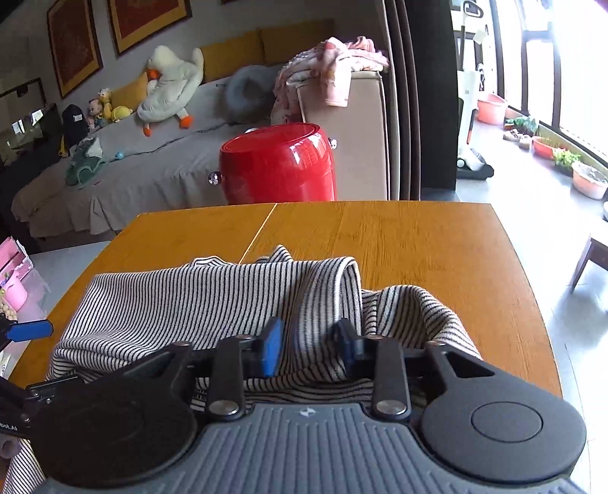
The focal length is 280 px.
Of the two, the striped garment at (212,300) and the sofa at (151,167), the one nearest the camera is the striped garment.
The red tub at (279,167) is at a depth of 52.1 cm.
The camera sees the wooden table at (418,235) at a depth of 25.9 cm.
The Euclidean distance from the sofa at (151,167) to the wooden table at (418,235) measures 117.2 cm.
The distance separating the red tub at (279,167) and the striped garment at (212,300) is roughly 40.1 cm.
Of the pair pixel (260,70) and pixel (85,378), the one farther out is pixel (260,70).
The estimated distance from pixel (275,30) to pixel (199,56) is 46.8 cm.
